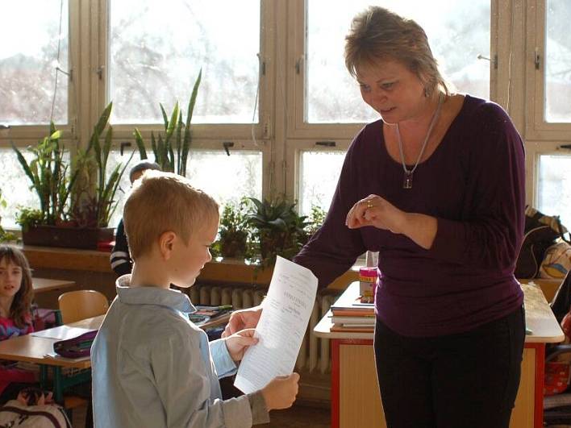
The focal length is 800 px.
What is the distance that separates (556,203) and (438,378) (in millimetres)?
2950

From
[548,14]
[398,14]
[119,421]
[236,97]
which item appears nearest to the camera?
[119,421]

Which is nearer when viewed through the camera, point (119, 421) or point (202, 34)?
point (119, 421)

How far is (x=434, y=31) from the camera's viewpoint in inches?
181

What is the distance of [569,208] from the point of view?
438 centimetres

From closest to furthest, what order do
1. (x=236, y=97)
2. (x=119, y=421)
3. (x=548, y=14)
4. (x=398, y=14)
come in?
1. (x=119, y=421)
2. (x=398, y=14)
3. (x=548, y=14)
4. (x=236, y=97)

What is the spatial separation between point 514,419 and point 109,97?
374 centimetres

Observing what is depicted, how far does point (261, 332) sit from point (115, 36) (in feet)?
14.0

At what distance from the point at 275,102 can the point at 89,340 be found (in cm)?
225

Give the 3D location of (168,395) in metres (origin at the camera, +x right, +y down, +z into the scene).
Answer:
(-0.20, 0.32, 1.40)

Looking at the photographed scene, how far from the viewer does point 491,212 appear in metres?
1.67

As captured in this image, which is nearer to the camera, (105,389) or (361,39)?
(105,389)

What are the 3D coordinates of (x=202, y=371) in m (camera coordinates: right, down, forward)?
(-0.15, 0.28, 1.45)

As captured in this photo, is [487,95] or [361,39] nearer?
[361,39]

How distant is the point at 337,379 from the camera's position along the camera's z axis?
2.90 m

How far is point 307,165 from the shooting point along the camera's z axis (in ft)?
16.4

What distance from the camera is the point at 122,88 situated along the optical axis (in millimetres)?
5493

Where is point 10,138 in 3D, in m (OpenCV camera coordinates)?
(-2.00, -0.55, 5.85)

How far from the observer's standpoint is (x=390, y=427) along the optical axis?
185cm

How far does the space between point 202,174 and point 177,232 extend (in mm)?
3777

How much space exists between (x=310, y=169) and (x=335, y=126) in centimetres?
33

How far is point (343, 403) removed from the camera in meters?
2.91

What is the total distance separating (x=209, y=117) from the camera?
17.1ft
